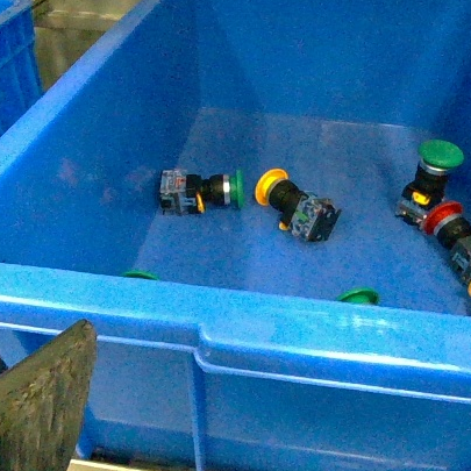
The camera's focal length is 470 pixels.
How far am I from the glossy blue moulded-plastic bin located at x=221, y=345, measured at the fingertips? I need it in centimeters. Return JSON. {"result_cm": 4.3}
